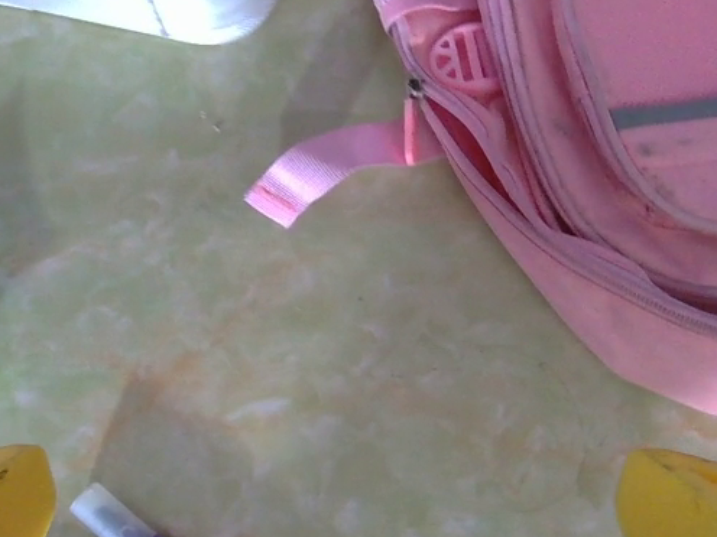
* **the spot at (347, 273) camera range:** 0.272m
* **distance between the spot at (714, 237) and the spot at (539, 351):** 0.086m
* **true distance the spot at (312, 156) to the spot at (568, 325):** 0.143m
